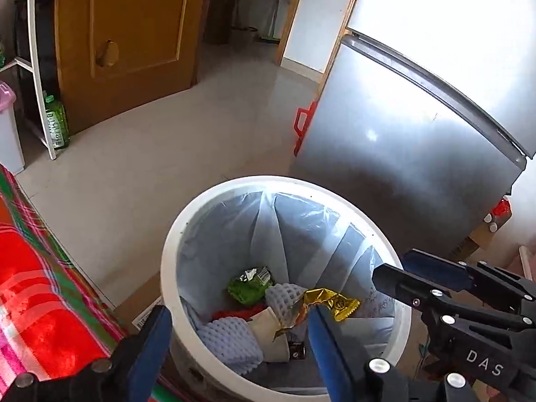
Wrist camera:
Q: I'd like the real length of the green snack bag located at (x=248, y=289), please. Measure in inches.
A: 2.4
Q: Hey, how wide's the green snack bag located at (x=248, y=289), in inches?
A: 1.7
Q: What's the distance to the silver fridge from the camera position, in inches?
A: 16.2
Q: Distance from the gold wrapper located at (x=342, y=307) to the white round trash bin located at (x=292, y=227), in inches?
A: 4.7
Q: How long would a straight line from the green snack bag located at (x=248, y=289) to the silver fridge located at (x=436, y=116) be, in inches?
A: 19.1
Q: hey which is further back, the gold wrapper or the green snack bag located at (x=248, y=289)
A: green snack bag
